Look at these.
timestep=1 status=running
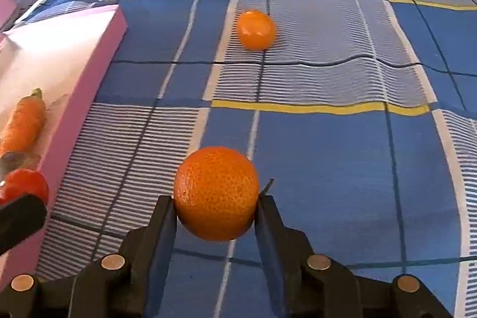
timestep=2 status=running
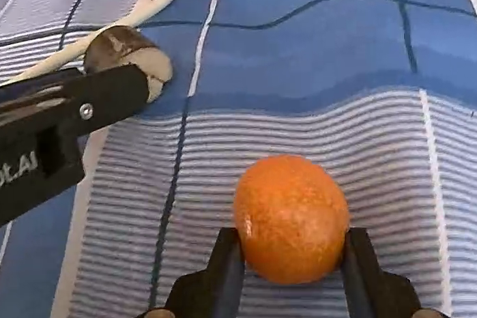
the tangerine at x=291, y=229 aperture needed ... 3 cm.
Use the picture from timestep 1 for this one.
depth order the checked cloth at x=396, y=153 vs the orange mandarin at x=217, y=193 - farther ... The checked cloth.
